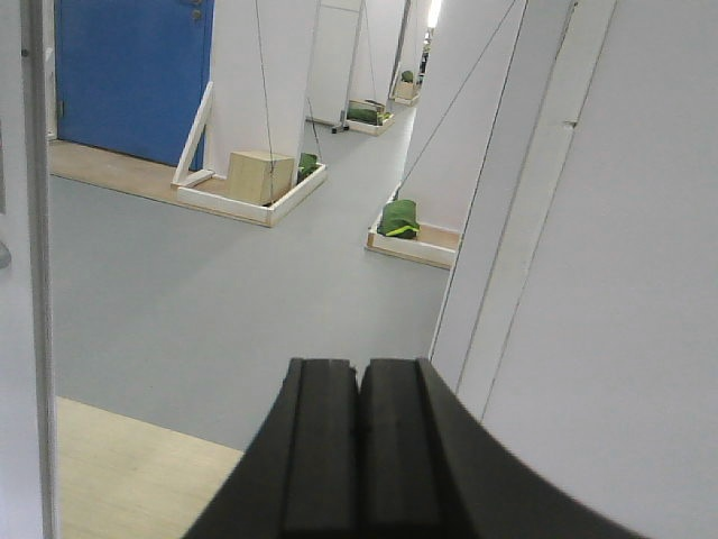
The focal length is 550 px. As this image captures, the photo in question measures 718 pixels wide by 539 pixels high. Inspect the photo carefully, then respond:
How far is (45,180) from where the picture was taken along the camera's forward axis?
584mm

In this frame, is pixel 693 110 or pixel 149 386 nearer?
pixel 693 110

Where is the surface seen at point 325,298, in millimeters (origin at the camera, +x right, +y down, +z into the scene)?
(-113, 199, 2292)

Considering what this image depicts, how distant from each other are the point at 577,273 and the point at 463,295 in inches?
3.94

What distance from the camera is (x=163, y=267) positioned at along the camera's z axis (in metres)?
2.298

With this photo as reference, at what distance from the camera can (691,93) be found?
0.426m

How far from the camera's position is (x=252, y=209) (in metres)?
2.896

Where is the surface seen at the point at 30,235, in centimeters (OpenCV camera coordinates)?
(-33.3, -1.6, 58.0)

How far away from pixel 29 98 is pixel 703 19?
22.82 inches

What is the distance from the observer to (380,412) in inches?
3.62

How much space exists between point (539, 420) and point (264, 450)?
1.700ft

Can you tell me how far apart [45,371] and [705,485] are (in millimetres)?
708

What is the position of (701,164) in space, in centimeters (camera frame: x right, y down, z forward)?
(27.6, -6.8, 43.9)

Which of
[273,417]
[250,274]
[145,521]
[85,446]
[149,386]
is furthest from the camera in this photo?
[250,274]

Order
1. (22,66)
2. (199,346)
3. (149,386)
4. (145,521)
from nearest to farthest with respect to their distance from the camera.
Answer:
(22,66)
(145,521)
(149,386)
(199,346)

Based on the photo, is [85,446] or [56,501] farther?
[85,446]

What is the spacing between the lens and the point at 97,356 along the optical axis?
1701mm

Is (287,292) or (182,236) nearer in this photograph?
(287,292)

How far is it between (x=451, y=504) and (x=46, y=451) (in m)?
0.766

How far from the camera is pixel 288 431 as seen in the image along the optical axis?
0.283 ft

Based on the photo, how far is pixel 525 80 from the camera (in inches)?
17.15

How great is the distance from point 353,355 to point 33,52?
5.094 feet

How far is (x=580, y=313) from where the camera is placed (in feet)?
1.641
